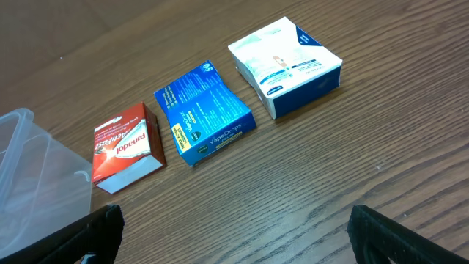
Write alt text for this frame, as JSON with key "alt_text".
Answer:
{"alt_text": "Three small product boxes on a brown wood-grain table, with part of a translucent container at the left edge and dark gripper tips at the bottom."}
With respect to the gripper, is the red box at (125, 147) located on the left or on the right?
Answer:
left
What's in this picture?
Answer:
A red and white box, a blue box and a white and blue box sit on a wood-grain surface, with a clear plastic container partly visible at the left and two dark gripper tips in the foreground.
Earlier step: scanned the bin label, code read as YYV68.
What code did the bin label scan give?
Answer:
The bin label scan read YYV68.
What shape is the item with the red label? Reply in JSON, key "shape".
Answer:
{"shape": "rectangular box"}
